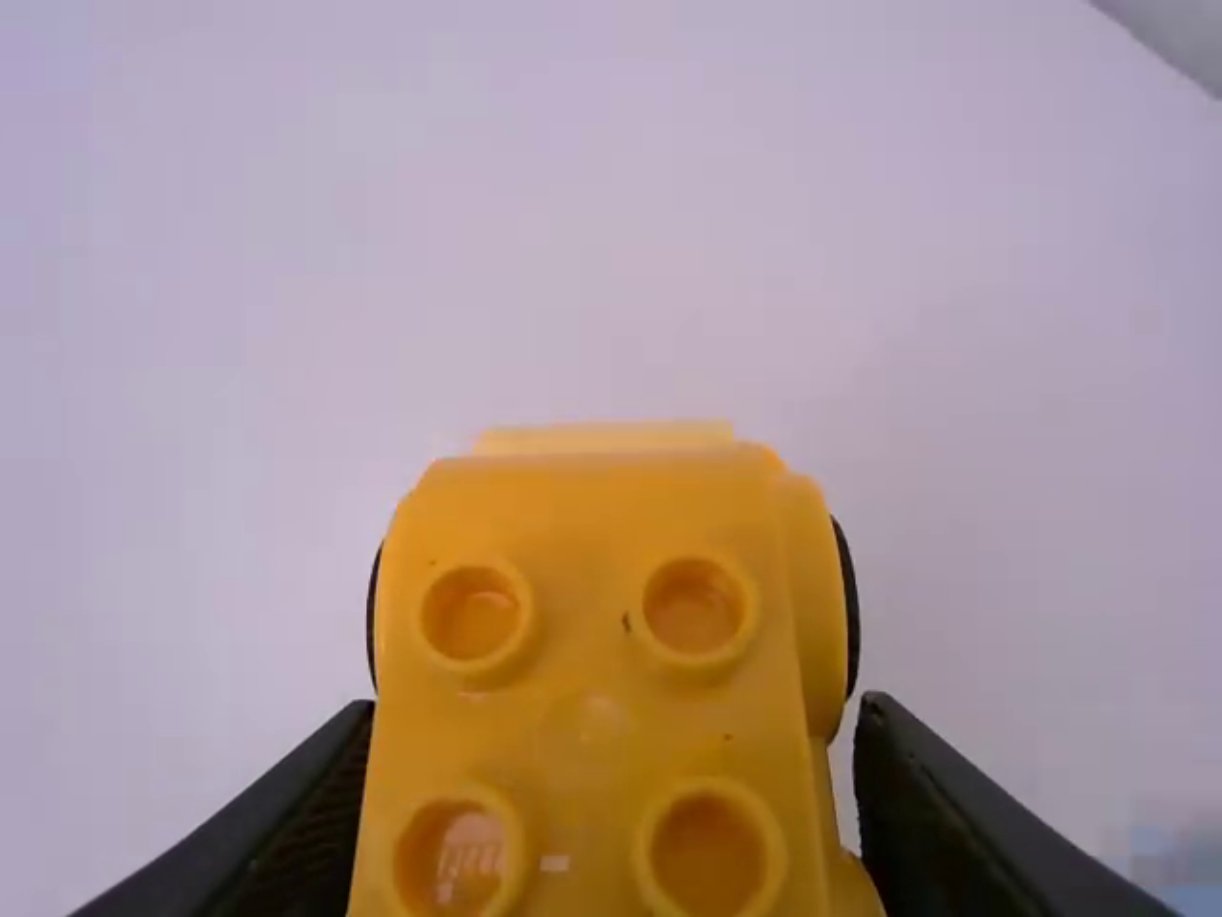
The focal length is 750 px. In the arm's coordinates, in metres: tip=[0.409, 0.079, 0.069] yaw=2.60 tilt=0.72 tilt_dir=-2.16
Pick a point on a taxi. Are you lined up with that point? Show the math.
Taxi: pixel (583, 631)
Where the gripper would land if lowered straight down: (618, 742)
Error right in the picture ≈ -0.004 m
Error up in the picture ≈ 0.012 m
Picture right, in the arm's axes = (cos(yaw), sin(yaw)) = (cos(2.60), sin(2.60)) = (-0.857, 0.516)
Picture up, in the arm's axes = (-sin(yaw), cos(yaw)) = (-0.516, -0.857)
Move = error right * picture right + error up * picture up = -0.004 * (-0.857, 0.516) + 0.012 * (-0.516, -0.857) = (-0.003, -0.012) m
Goal = tip + move = (0.409, 0.079) + (-0.003, -0.012) = (0.406, 0.067) m
Distance to move = sqrt((-0.003)^2 + (-0.012)^2) = 0.012 m
Lined up (within 0.02 m)? 0.012 < 0.02, so yes
